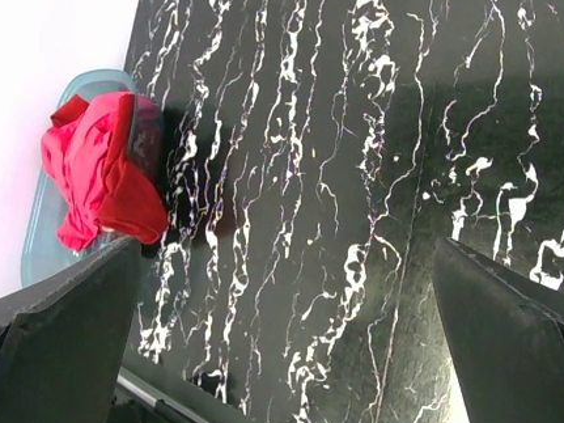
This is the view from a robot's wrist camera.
I'd like to know the distance between pixel (236, 115) and pixel (181, 204). In cm, please. Estimated: 14.6cm.
I'd like to know the distance between pixel (155, 381) and pixel (183, 212). In cm, please. Estimated: 22.9cm.
I'd like to know the distance between pixel (90, 286) and pixel (321, 143). In cm, please. Estimated: 44.8cm.
Does pixel (183, 212) appear closer to the camera than pixel (321, 143) in this picture? Return a boolean. false
Report the depth value at pixel (90, 286). In cm, please. Estimated at 11.5cm.
Does pixel (181, 204) or pixel (339, 292) sit farther from the camera? Pixel (181, 204) is farther.
